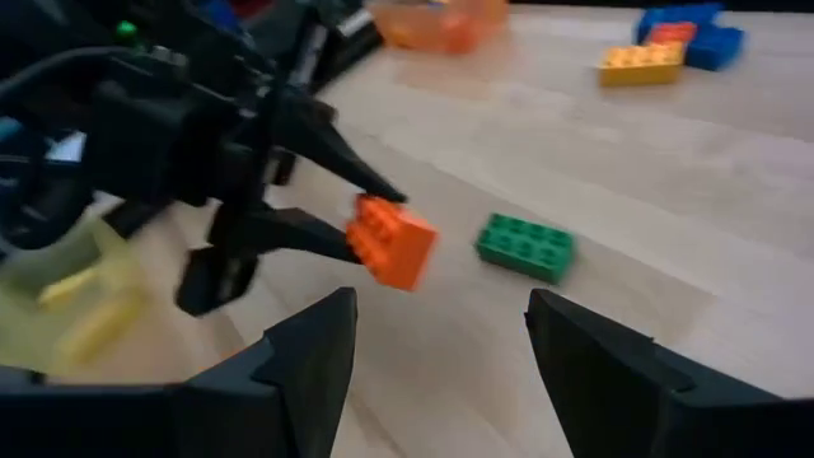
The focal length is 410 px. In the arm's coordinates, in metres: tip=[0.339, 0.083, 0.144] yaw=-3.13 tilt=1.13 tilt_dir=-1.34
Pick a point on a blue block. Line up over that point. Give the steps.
Blue block: pixel (714, 50)
Going straight down, the gripper lands at: (551, 444)
Offset right in the image ≈ 0.196 m
Offset up in the image ≈ 0.282 m
Image right, in the arm's axes = (cos(yaw), sin(yaw)) = (cos(-3.13), sin(-3.13)) = (-1.000, -0.012)
Image up, in the arm's axes = (-sin(yaw), cos(yaw)) = (0.012, -1.000)
Move = offset right × image right + offset up × image up = 0.196 × (-1.000, -0.012) + 0.282 × (0.012, -1.000) = (-0.193, -0.284) m
New position = tip + move = (0.339, 0.083) + (-0.193, -0.284) = (0.146, -0.201) m
Length of the move = √((-0.193)² + (-0.284)²) = 0.343 m
Lined up before moving (within 0.02 m)? 0.343 ≥ 0.02, so no
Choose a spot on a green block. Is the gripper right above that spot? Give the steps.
Green block: pixel (522, 246)
Going straight down, the gripper lands at: (551, 444)
Offset right in the image ≈ 0.009 m, after correcting for the viewing angle (in raw pixels, the point is left of the landing spot)
Offset up in the image ≈ 0.120 m
Image right, in the arm's axes = (cos(yaw), sin(yaw)) = (cos(-3.13), sin(-3.13)) = (-1.000, -0.012)
Image up, in the arm's axes = (-sin(yaw), cos(yaw)) = (0.012, -1.000)
Move = offset right × image right + offset up × image up = 0.009 × (-1.000, -0.012) + 0.120 × (0.012, -1.000) = (-0.008, -0.120) m
New position = tip + move = (0.339, 0.083) + (-0.008, -0.120) = (0.331, -0.037) m
Length of the move = √((-0.008)² + (-0.120)²) = 0.120 m
Lined up (within 0.02 m)? 0.120 ≥ 0.02, so no
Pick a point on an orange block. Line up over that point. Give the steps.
Orange block: pixel (391, 237)
Going straight down, the gripper lands at: (551, 444)
Offset right in the image ≈ -0.038 m
Offset up in the image ≈ 0.065 m
Image right, in the arm's axes = (cos(yaw), sin(yaw)) = (cos(-3.13), sin(-3.13)) = (-1.000, -0.012)
Image up, in the arm's axes = (-sin(yaw), cos(yaw)) = (0.012, -1.000)
Move = offset right × image right + offset up × image up = -0.038 × (-1.000, -0.012) + 0.065 × (0.012, -1.000) = (0.039, -0.065) m
New position = tip + move = (0.339, 0.083) + (0.039, -0.065) = (0.378, 0.018) m
Length of the move = √(0.039² + (-0.065)²) = 0.076 m
Lined up before moving (within 0.02 m)? 0.076 ≥ 0.02, so no
